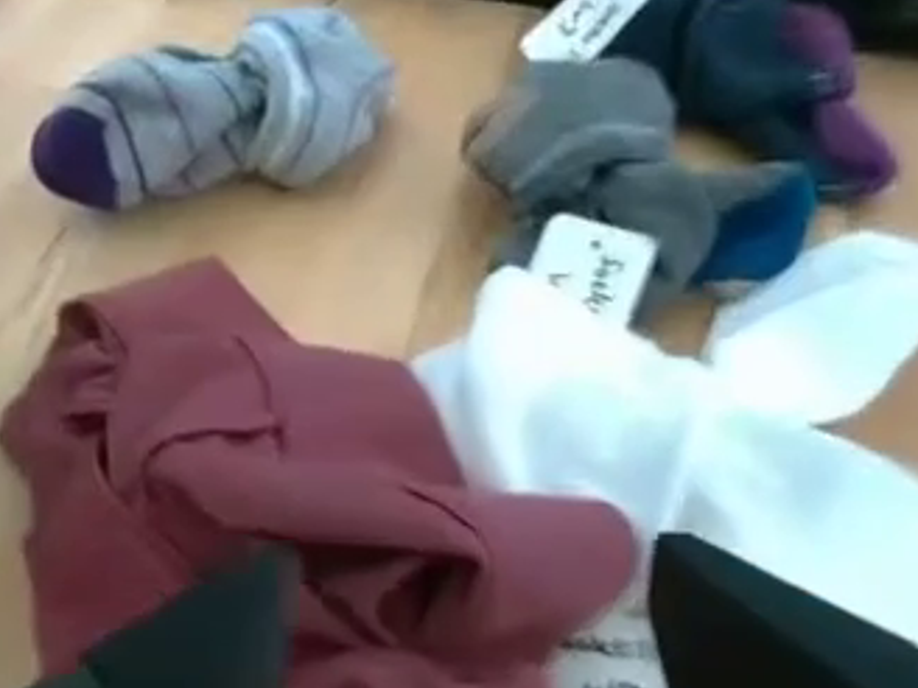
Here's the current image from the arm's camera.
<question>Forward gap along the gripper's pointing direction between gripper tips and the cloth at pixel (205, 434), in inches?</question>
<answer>Around 3.7 inches to go.</answer>
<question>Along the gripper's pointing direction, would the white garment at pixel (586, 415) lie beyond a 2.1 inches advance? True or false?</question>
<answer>true</answer>
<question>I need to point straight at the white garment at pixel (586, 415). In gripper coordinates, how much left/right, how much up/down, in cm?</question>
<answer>It's 3.9 centimeters right and 2.3 centimeters down in the gripper's frame.</answer>
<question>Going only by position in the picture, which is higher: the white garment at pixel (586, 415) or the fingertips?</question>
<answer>The white garment at pixel (586, 415) is higher in the picture.</answer>
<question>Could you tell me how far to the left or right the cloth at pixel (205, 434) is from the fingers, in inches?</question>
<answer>Roughly 2.1 inches left.</answer>
